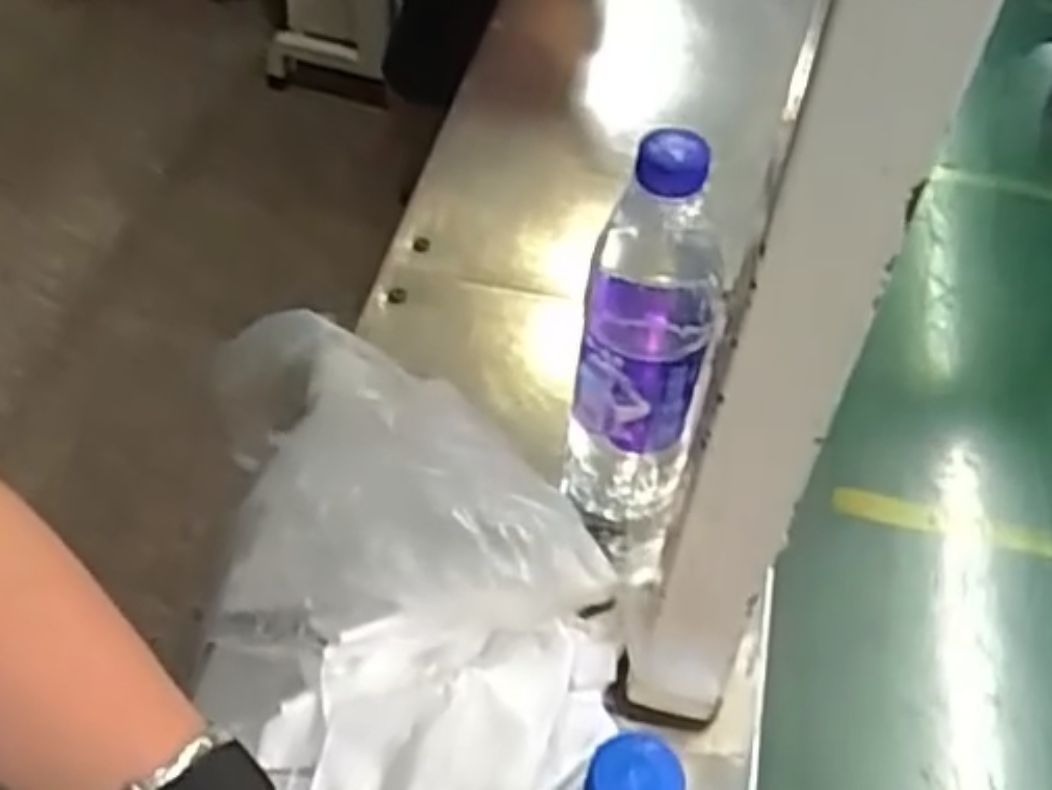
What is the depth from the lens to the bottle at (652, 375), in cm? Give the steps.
Edges: (681, 127), (621, 569)
Physical size across the view ~ 21.8 cm
Size in the image = sqrt((681 - 621)**2 + (569 - 127)**2) = 446 px
Focal length ~ 1190 px
Depth = focal length * physical size / size in the image = 1190 * 21.8 / 446 = 58.2 cm
